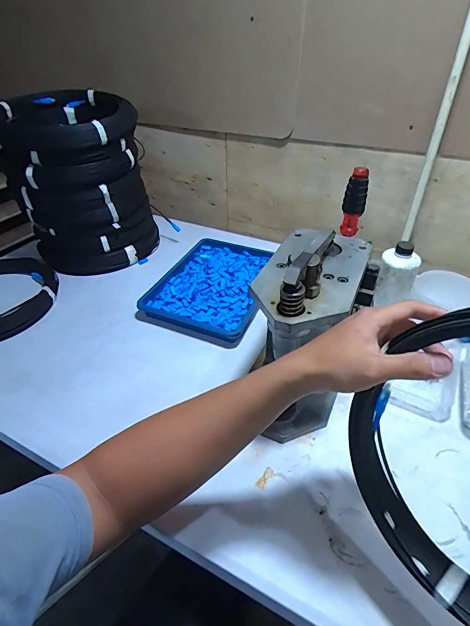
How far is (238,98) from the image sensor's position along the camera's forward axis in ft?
3.78

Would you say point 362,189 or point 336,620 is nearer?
point 336,620

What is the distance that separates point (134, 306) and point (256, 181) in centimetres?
53.4

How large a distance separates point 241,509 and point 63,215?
0.69 meters

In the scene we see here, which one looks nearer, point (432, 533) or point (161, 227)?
point (432, 533)

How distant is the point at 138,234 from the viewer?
87.9 centimetres

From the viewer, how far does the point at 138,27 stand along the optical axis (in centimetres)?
80.5

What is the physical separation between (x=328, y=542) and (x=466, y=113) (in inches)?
32.82

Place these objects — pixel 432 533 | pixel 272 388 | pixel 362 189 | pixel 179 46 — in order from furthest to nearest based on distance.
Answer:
pixel 179 46 → pixel 362 189 → pixel 432 533 → pixel 272 388

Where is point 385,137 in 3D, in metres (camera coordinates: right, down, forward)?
(0.351, -0.409, 0.827)

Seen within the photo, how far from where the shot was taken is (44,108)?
0.83 meters

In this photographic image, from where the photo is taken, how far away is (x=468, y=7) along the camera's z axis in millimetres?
623

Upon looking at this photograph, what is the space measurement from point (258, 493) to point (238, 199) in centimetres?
85.9

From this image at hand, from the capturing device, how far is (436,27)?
68.2cm

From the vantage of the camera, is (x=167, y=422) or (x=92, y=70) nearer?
(x=167, y=422)

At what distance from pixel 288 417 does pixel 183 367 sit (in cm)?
21.6

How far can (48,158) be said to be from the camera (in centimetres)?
71.7

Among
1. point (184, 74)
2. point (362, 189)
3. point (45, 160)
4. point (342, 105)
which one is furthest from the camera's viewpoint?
point (184, 74)

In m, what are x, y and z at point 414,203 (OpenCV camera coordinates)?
(0.405, -0.247, 0.802)

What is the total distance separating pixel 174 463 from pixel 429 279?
0.60 metres

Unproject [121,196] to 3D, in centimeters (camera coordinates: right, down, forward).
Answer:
(-26.4, -27.1, 82.9)

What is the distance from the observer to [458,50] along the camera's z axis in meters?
0.64

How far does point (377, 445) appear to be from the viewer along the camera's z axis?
37.3cm
